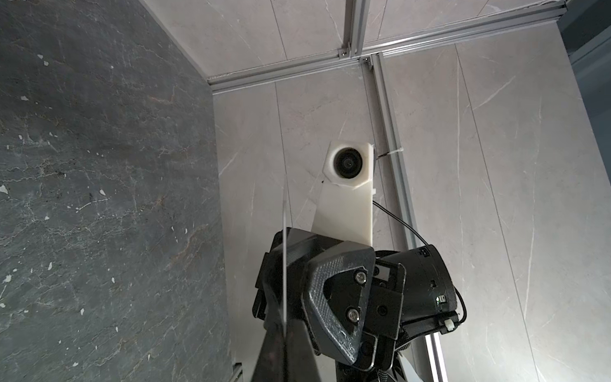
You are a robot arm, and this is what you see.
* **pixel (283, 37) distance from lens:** 0.68 meters
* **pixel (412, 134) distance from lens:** 0.75 meters
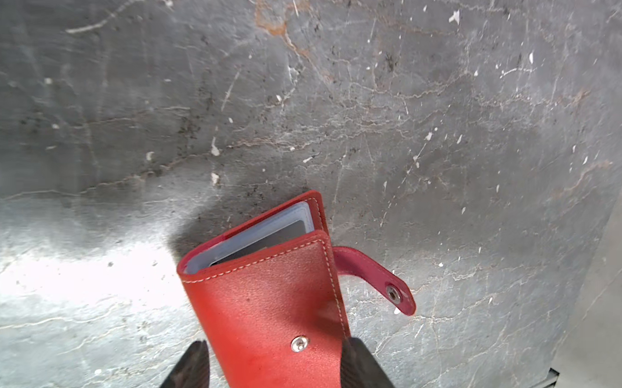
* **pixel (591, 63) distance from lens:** 0.35 meters
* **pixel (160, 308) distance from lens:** 0.14 meters
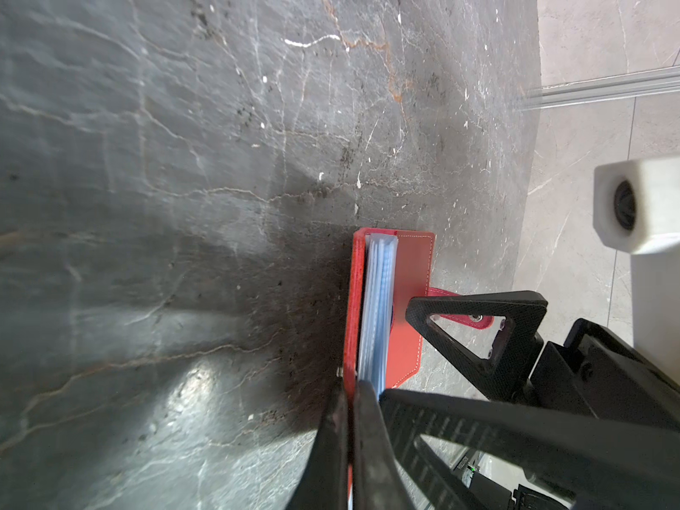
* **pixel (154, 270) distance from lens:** 0.08 meters
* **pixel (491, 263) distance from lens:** 0.43 meters
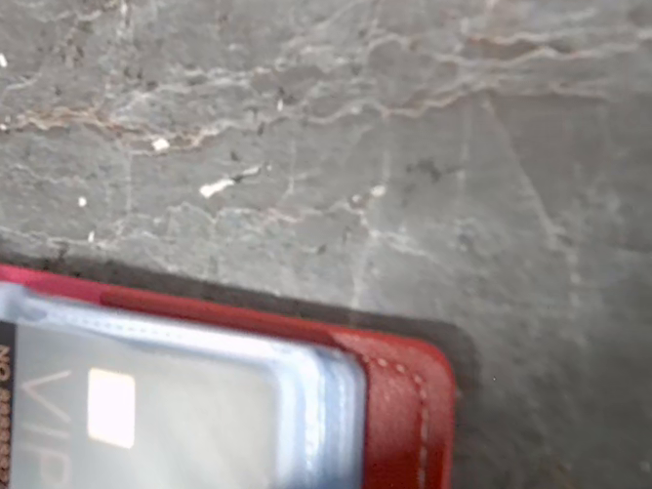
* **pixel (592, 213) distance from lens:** 0.09 meters
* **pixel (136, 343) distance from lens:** 0.10 meters
